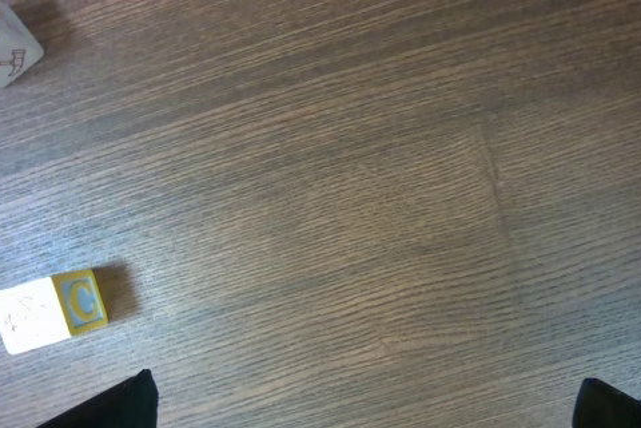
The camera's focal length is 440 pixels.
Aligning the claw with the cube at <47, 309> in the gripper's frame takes 14.4 centimetres left and 3.8 centimetres down.
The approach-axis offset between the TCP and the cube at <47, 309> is 9.0 centimetres.
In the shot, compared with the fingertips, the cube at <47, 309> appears higher.
